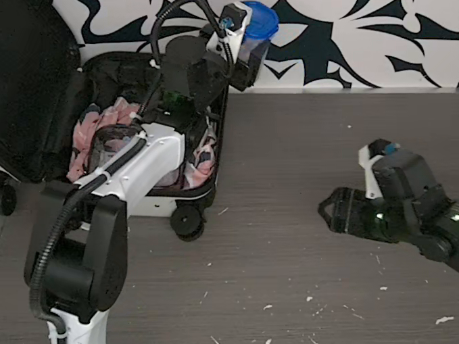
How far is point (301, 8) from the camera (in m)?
1.112
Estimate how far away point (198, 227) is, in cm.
96.9
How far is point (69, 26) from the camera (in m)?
1.133
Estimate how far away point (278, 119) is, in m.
1.247
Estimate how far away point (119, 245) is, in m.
0.556
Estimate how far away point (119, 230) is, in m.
0.553
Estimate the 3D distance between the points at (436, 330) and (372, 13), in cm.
66.2
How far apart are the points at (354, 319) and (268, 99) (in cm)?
57.1
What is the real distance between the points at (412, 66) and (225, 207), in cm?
58.3
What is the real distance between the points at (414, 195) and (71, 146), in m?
0.711
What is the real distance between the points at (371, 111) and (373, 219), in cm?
60.7
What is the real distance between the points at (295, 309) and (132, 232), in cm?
34.6
